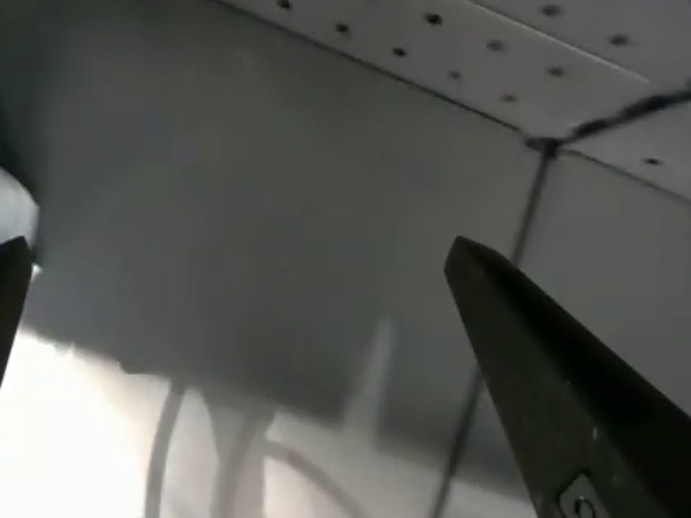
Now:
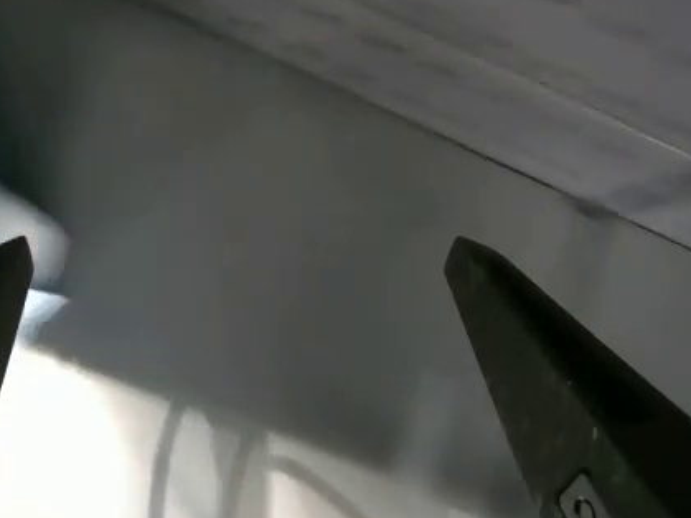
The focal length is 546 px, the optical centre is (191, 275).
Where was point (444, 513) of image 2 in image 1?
[420, 482]
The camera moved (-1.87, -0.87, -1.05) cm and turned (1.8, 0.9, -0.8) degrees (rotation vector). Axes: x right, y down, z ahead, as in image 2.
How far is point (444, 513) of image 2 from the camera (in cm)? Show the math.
Match in image 1: (420, 482)
Lens distortion: small
Without the rotation = (420, 482) rotated by (-1.8, -0.9, 0.8) degrees = (410, 504)
Parallax in x = 410 - 444 = -34 px
Pixels from centre = 410 - 191 = 219 px
Depth = (focal length * move right - pixels from centre * move ahead) / parallax = (546 * (-1.87) - 219 * (-1.05)) / (-34) = (-1021.02 - (-229.95)) / (-34) = -791.07 / (-34) = 23.3 cm
